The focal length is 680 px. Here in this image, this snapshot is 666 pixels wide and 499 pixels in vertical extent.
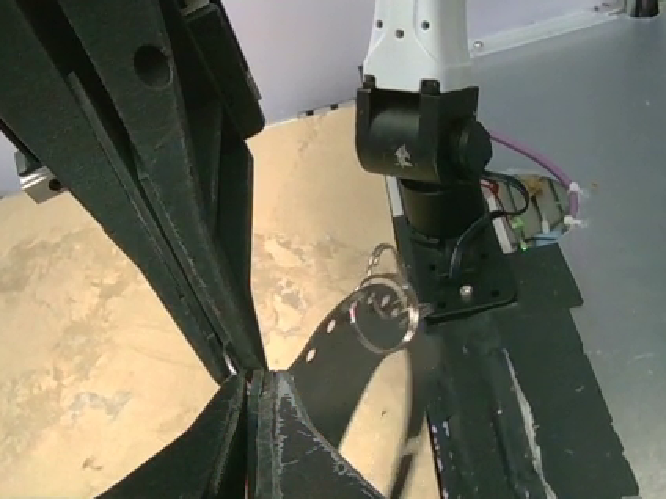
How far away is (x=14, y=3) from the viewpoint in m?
0.137

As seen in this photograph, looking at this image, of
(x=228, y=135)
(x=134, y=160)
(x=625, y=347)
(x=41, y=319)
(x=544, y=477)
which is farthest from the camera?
(x=41, y=319)

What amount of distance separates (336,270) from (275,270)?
58 millimetres

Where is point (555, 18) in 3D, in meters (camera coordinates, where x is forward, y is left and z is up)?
(0.766, -0.244, 0.255)

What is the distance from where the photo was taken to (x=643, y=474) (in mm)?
398

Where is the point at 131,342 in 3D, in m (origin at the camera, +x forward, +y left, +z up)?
(0.588, 0.180, -0.083)

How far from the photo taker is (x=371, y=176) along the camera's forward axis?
670 mm

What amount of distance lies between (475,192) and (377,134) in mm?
96

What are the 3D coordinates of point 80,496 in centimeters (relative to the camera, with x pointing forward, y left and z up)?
(48.5, 18.8, -18.4)

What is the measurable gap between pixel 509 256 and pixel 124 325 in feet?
1.121

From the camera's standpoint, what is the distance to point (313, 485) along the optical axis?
8.7 cm

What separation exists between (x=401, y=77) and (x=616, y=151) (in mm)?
242

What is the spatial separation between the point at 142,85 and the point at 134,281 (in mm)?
524

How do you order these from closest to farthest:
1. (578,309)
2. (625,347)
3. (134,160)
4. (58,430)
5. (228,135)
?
(134,160), (228,135), (625,347), (578,309), (58,430)

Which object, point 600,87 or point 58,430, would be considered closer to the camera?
point 58,430

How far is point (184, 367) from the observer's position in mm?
550

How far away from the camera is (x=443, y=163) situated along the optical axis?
18.68 inches

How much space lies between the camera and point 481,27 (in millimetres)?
774

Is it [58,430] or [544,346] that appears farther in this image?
[58,430]

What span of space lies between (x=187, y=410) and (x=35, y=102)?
40.8 centimetres

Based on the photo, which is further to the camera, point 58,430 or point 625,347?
point 58,430

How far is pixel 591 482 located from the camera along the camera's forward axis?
402 millimetres

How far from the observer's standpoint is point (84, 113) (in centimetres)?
15.0
